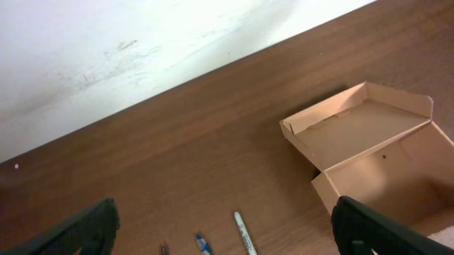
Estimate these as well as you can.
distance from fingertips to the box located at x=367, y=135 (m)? about 0.37 m
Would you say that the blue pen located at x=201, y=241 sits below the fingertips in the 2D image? yes
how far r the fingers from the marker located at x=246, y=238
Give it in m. about 0.37 m
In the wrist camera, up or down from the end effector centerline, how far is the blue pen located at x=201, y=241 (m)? down: 0.31 m
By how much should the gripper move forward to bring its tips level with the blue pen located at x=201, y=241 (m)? about 0.22 m
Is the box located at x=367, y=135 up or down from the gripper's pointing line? down
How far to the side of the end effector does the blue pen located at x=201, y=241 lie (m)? left: 0.05 m
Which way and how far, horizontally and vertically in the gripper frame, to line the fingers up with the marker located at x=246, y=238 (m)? right: 0.03 m, then down: 0.30 m
